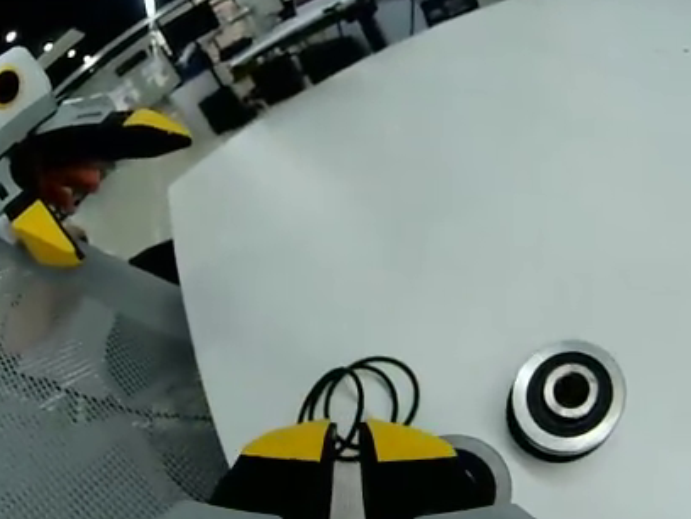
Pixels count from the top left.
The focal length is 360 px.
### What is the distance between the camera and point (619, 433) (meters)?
0.092

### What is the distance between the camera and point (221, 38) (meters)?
3.405

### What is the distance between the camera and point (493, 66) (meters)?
0.344

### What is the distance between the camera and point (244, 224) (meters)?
0.299

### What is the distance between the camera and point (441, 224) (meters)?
0.205

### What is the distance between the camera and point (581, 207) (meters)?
0.168

